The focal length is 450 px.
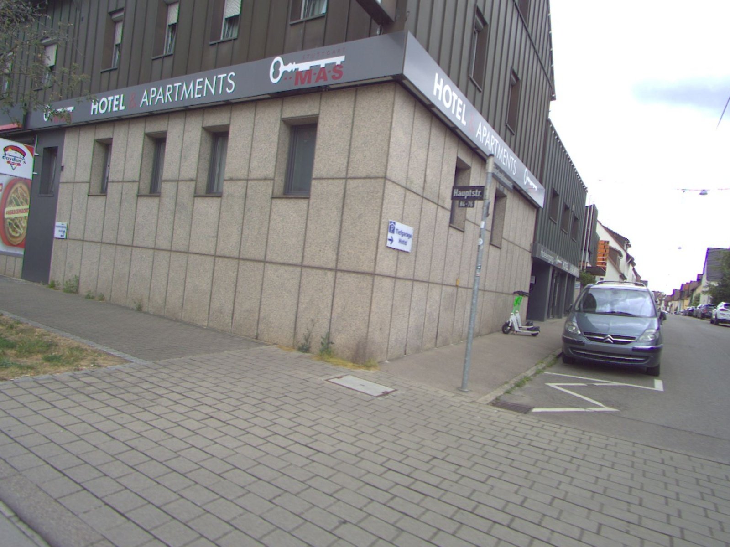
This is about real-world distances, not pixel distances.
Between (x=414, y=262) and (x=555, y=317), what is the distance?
14.6m

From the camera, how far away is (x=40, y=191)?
1318 centimetres

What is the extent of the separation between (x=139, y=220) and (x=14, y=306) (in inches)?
110

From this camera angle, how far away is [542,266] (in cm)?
1760

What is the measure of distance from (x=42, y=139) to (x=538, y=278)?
56.0ft

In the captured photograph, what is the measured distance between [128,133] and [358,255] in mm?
7123

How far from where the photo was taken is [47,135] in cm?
1310

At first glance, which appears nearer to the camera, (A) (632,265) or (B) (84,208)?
(B) (84,208)

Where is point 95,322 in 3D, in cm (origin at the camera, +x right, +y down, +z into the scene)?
(-480, 85, 822)

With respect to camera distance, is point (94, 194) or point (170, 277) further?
point (94, 194)

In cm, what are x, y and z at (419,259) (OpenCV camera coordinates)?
(98, -24, 795)

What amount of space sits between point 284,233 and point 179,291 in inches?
118

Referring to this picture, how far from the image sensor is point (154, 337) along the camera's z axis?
744 cm

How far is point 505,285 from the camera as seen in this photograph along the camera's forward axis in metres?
12.6

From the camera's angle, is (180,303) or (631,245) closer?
(180,303)

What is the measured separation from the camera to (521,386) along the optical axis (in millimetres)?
6984

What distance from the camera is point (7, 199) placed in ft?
47.3

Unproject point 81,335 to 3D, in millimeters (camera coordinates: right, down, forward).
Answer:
(-4349, 922, 7072)

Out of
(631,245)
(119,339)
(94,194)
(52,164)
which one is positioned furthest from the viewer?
(631,245)

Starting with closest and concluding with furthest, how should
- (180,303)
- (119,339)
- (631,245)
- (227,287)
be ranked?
(119,339) → (227,287) → (180,303) → (631,245)

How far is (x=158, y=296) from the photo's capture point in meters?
9.72

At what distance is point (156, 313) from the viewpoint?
9687 mm

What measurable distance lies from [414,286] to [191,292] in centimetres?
449
